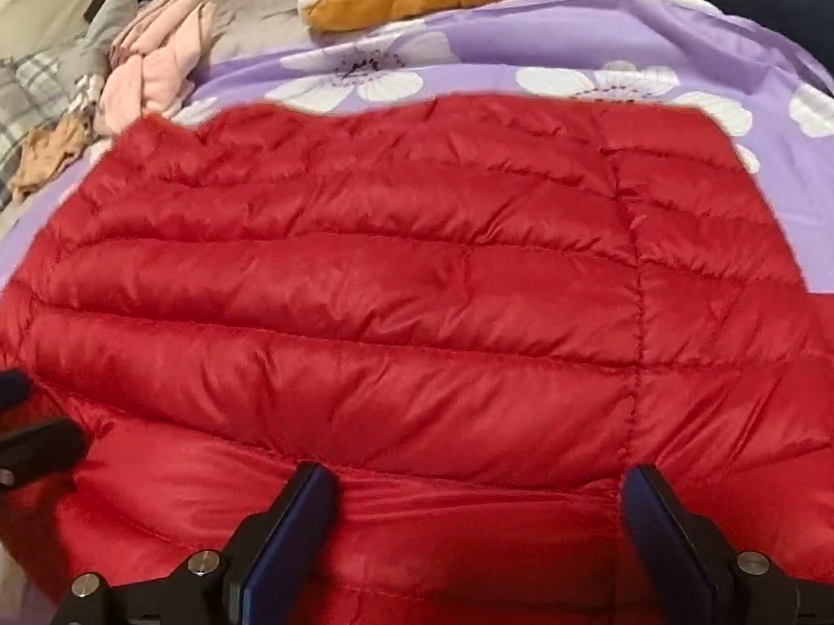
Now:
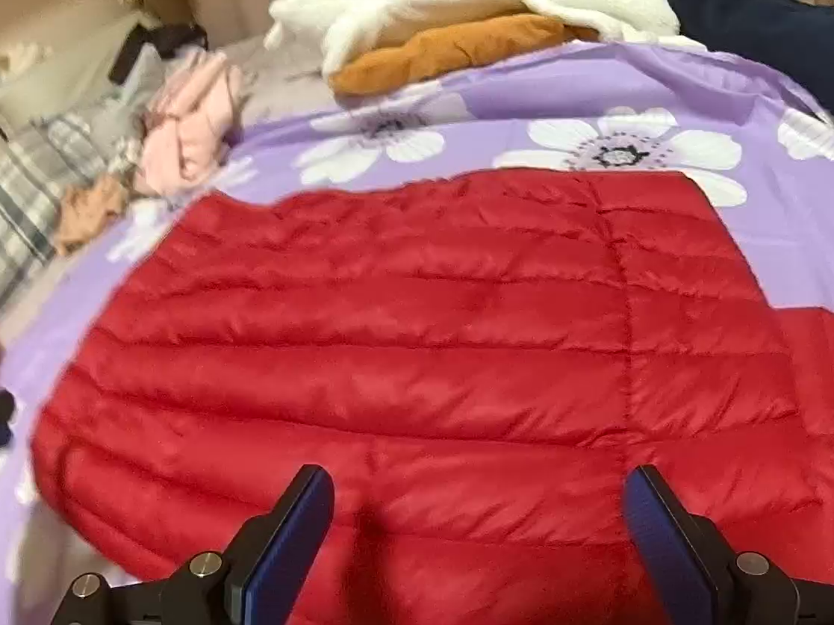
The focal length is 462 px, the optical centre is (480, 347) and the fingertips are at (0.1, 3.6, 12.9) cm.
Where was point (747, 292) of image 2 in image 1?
[786, 268]
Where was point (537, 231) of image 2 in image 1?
[525, 174]
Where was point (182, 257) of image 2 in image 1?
[108, 193]
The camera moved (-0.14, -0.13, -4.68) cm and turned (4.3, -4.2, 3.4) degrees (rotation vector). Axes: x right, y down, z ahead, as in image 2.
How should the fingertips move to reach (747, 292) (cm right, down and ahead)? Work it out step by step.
Same point in image 1: (786, 268)
Lens distortion: too large to triangulate
Depth: about 17.3 cm
Right of the camera: about 11.5 cm
Down from the camera: about -2.3 cm
Offset = (right, down, depth) - fingertips = (11.5, -2.3, 17.3) - (0.1, 3.6, 12.9) = (11.4, -5.9, 4.4) cm
Between the fingers? no
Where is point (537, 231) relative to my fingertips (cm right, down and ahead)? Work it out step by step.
Same point in image 1: (525, 174)
Lens distortion: too large to triangulate
Depth: about 20.5 cm
Right of the camera: about 2.6 cm
Down from the camera: about -5.3 cm
Offset = (right, down, depth) - fingertips = (2.6, -5.3, 20.5) - (0.1, 3.6, 12.9) = (2.5, -8.9, 7.6) cm
Between the fingers? no
